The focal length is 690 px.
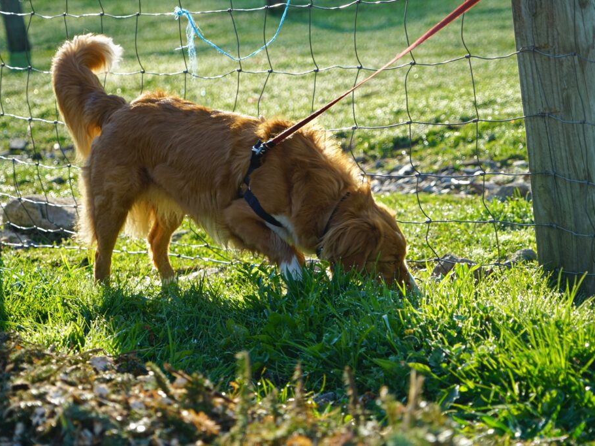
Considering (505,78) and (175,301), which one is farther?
(505,78)

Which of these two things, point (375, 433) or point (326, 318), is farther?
point (326, 318)

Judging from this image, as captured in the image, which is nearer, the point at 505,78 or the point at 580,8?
the point at 580,8

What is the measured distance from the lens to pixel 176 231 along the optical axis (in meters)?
6.27

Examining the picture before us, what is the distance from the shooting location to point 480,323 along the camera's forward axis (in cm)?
329

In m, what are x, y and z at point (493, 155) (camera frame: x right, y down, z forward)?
(2.19, -0.76, 7.79)

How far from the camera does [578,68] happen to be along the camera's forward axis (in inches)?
146

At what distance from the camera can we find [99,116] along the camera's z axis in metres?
5.19

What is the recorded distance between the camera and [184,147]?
479 centimetres

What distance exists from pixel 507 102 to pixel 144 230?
626cm

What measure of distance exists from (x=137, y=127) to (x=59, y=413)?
276 cm

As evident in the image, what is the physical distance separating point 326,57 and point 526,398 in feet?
46.0

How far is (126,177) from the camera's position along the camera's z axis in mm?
4954

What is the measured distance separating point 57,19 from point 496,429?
2439 cm

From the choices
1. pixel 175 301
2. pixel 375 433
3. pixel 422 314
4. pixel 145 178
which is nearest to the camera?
pixel 375 433

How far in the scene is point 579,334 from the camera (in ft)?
9.95

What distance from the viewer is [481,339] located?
317 centimetres

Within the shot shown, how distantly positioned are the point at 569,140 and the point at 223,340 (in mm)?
2171

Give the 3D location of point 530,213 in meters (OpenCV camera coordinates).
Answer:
(1.99, -0.08, 5.95)

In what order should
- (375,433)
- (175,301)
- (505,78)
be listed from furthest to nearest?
(505,78) > (175,301) > (375,433)

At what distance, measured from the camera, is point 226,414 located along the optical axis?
2.59 metres

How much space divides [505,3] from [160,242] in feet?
62.5

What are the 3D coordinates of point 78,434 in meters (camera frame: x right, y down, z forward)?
(-0.78, 0.75, 2.44)
